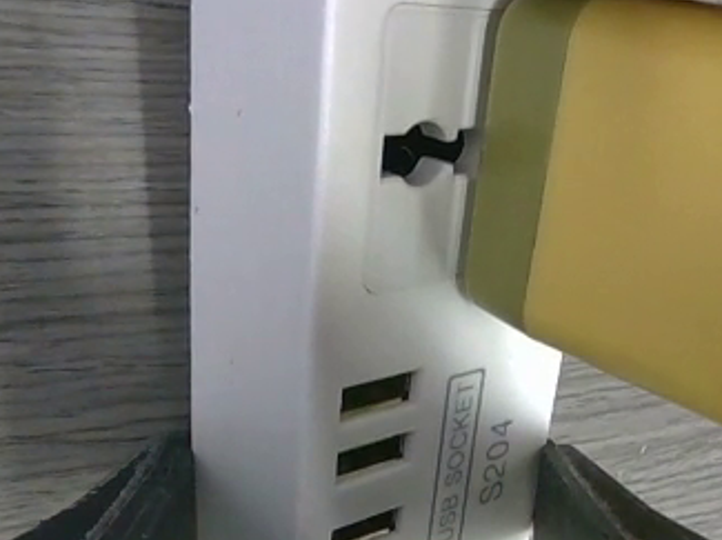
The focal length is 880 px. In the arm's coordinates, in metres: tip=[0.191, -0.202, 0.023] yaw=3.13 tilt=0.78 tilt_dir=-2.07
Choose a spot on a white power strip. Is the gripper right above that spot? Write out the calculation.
White power strip: pixel (372, 412)
Going straight down, the gripper lands at: (366, 467)
Error right in the picture ≈ -0.012 m
Error up in the picture ≈ 0.018 m
Picture right, in the arm's axes = (cos(yaw), sin(yaw)) = (cos(3.13), sin(3.13)) = (-1.000, 0.012)
Picture up, in the arm's axes = (-sin(yaw), cos(yaw)) = (-0.012, -1.000)
Move = error right * picture right + error up * picture up = -0.012 * (-1.000, 0.012) + 0.018 * (-0.012, -1.000) = (0.012, -0.018) m
New position = tip + move = (0.191, -0.202) + (0.012, -0.018) = (0.203, -0.220) m
Distance to move = sqrt(0.012^2 + (-0.018)^2) = 0.022 m
Lined up (within 0.02 m)? 0.022 >= 0.02, so no
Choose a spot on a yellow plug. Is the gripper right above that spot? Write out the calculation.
Yellow plug: pixel (707, 178)
Going straight down, the gripper lands at: (366, 467)
Error right in the picture ≈ 0.006 m
Error up in the picture ≈ 0.048 m
Picture right, in the arm's axes = (cos(yaw), sin(yaw)) = (cos(3.13), sin(3.13)) = (-1.000, 0.012)
Picture up, in the arm's axes = (-sin(yaw), cos(yaw)) = (-0.012, -1.000)
Move = error right * picture right + error up * picture up = 0.006 * (-1.000, 0.012) + 0.048 * (-0.012, -1.000) = (-0.007, -0.048) m
New position = tip + move = (0.191, -0.202) + (-0.007, -0.048) = (0.184, -0.250) m
Distance to move = sqrt((-0.007)^2 + (-0.048)^2) = 0.049 m
Lined up (within 0.02 m)? 0.049 >= 0.02, so no
